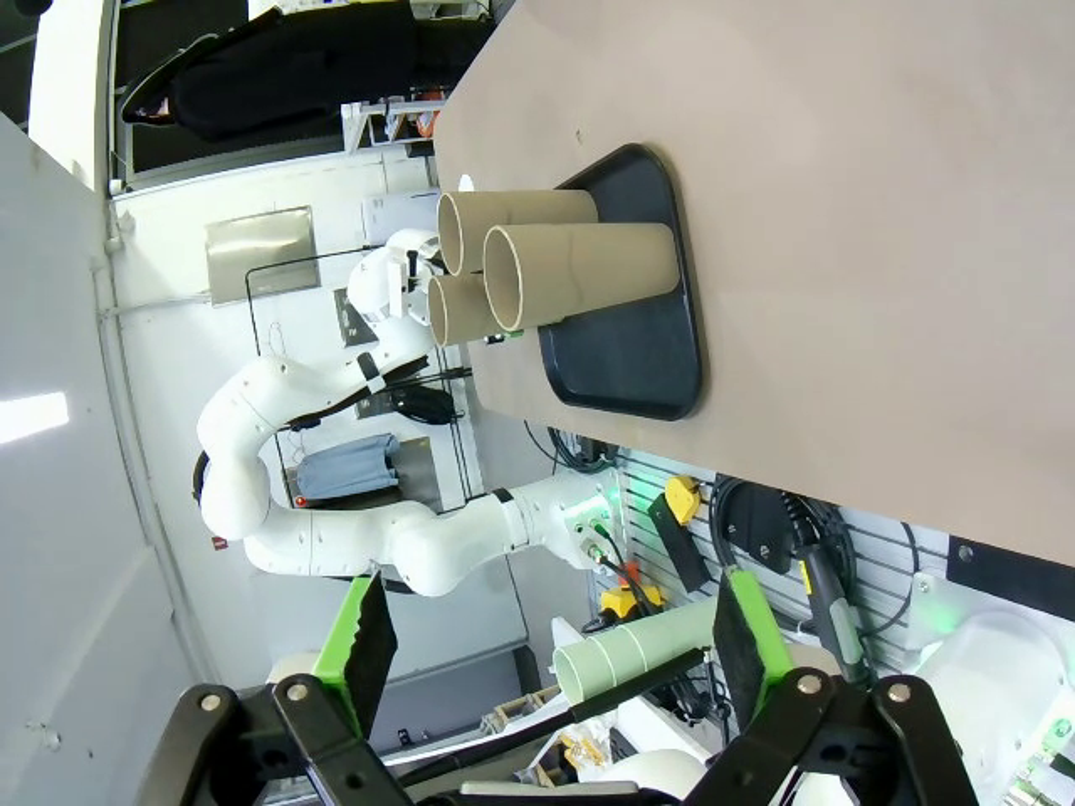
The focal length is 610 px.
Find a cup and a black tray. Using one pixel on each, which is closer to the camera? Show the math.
Cup: pixel (550, 272), depth ≈ 45.7 cm
Black tray: pixel (629, 360), depth ≈ 64.4 cm
Depths: 45.7 < 64.4
Answer: cup
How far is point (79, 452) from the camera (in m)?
2.719
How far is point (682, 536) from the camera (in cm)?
86.7
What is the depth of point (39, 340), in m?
2.365
